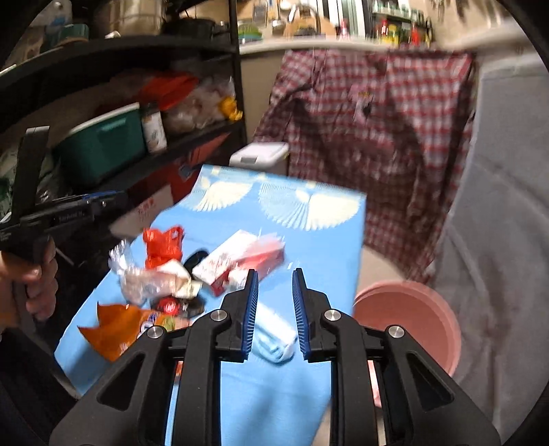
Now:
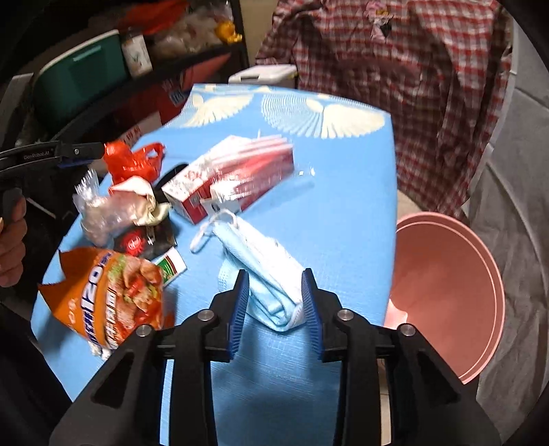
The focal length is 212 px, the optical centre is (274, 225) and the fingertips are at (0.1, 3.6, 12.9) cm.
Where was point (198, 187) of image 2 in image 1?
[220, 274]
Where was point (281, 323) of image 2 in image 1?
[277, 356]
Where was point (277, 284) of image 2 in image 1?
[274, 336]
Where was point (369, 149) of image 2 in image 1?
[342, 237]
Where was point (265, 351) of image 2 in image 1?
[266, 376]
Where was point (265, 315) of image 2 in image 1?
[266, 352]
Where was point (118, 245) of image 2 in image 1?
[155, 306]
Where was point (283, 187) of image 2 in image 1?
[278, 272]
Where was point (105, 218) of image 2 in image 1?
[144, 285]
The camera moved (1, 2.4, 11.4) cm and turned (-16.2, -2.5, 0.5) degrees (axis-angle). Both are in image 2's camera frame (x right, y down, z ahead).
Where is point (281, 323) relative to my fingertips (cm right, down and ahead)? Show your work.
Same point in image 1: (277, 356)
Lens distortion: too large to triangulate
Depth ≈ 12.4 cm
Right of the camera ≈ 0.5 cm
Down from the camera ≈ 6.2 cm
From the fingertips = (right, down, depth) - fingertips = (0.5, 6.2, 12.4) - (0.1, 3.6, 12.9) = (0.4, 2.6, -0.5) cm
Between the fingers? no
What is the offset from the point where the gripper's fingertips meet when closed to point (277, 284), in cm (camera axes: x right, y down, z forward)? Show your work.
Same point in image 1: (274, 336)
Lens distortion: too large to triangulate
Depth ≈ 12.8 cm
Right of the camera = (x - centre x) * depth / focal length = (277 - 274) * 12.8 / 212 = 0.2 cm
Down from the camera = (y - centre y) * depth / focal length = (284 - 225) * 12.8 / 212 = 3.6 cm
From the fingertips = (right, down, depth) - fingertips = (0.2, 3.6, 12.8) - (0.1, 3.6, 12.9) = (0.1, 0.0, -0.1) cm
Between the fingers? yes
